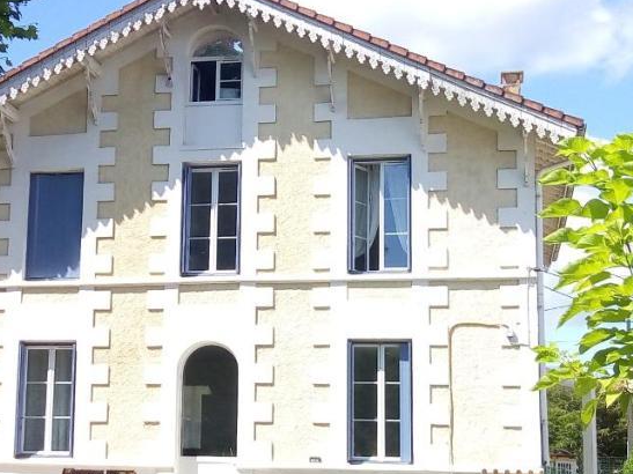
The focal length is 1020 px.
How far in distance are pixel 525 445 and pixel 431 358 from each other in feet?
6.42

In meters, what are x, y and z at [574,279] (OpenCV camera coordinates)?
(0.95, 0.16, 3.92)

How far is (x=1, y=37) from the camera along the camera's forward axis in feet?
30.7

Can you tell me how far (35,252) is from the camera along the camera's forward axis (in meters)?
18.0

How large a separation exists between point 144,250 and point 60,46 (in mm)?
3816

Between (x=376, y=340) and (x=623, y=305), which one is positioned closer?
(x=623, y=305)

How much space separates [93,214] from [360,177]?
4.71m

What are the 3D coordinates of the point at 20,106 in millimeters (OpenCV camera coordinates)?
(-5381, -2372, 18280)

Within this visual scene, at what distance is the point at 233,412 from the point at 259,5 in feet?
27.0

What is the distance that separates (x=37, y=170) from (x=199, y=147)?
9.88 ft

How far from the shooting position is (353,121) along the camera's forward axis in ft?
57.8

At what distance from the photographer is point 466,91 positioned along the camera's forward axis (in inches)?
657

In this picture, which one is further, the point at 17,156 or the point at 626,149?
the point at 17,156

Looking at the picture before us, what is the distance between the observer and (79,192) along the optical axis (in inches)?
714

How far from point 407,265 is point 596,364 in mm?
13037

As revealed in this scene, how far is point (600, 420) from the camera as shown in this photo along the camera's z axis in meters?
43.7

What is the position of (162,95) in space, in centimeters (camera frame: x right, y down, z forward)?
(-274, -252, 1811)

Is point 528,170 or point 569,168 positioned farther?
point 528,170

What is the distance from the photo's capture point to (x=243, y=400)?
16903 millimetres

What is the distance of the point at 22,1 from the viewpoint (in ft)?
32.1

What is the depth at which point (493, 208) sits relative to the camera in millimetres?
17025
